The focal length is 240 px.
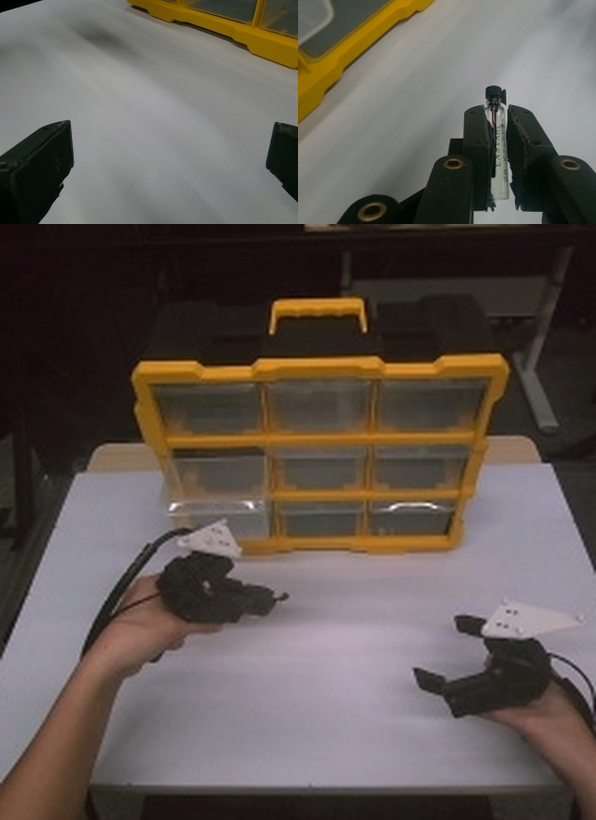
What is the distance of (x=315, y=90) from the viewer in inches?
7.97

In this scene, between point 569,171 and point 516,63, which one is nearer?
point 569,171

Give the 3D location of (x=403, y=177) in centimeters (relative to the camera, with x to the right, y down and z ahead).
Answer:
(-3.2, 5.0, 18.7)

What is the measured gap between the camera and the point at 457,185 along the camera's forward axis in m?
0.060

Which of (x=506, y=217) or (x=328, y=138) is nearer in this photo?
(x=506, y=217)

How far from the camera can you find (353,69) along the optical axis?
0.769 ft

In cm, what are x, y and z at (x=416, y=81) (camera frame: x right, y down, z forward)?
(-2.7, -2.9, 23.0)

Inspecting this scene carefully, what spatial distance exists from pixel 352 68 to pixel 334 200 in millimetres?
118

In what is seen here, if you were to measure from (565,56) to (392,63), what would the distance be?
0.606 ft

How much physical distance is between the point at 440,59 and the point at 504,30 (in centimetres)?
8.5

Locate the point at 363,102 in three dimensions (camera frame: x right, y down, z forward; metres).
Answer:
(-0.071, -0.008, 0.218)

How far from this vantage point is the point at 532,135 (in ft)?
0.248

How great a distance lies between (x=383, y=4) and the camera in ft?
0.770

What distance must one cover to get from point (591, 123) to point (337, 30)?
23.8 centimetres

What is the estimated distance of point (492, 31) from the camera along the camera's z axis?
265 millimetres

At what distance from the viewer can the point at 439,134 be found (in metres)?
0.205

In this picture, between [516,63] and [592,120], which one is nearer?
[592,120]

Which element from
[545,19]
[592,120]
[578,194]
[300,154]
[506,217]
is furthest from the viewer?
[545,19]

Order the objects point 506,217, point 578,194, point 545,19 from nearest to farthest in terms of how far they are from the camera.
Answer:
point 578,194
point 506,217
point 545,19

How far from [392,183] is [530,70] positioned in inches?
6.64

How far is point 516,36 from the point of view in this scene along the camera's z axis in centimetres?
26.3

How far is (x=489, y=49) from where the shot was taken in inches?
9.93

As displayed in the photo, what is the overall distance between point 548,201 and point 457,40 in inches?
8.57
